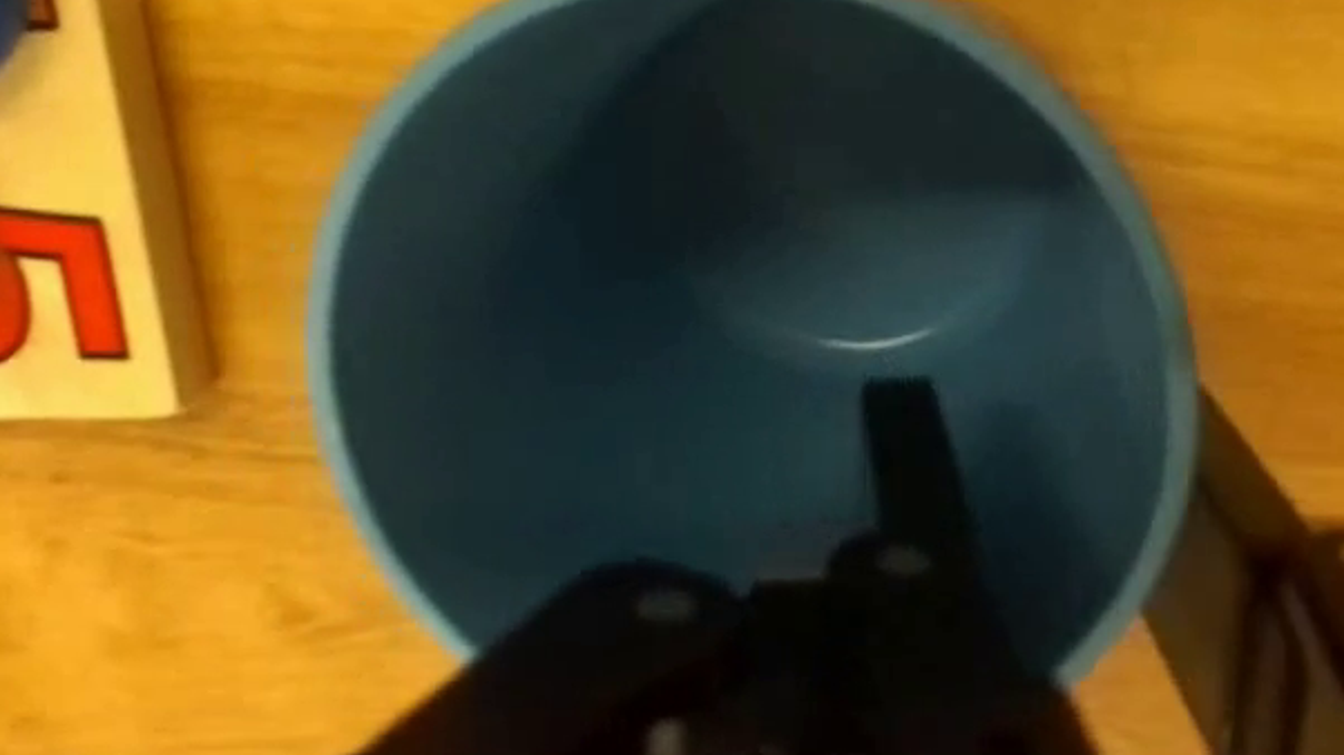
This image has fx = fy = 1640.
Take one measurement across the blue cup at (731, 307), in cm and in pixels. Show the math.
Physical span ~ 7.5 cm
Edge pixels: (312, 287), (1189, 329)
Span in the image = sqrt((1189 - 312)**2 + (329 - 287)**2) = 878 px
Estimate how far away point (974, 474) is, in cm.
18.9
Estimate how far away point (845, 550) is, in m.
0.13
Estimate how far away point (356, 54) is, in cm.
22.9
